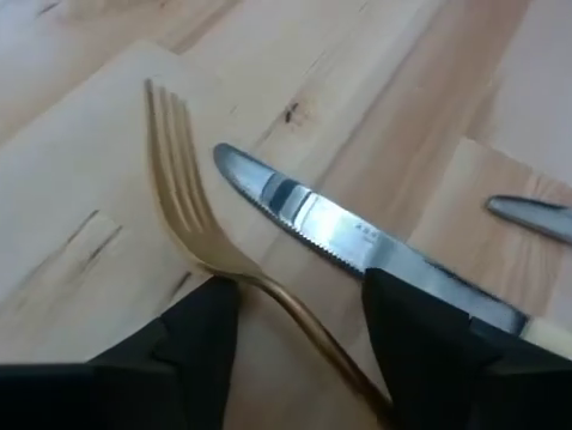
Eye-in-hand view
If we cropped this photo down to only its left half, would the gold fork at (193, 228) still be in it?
yes
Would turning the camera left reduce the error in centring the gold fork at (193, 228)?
yes
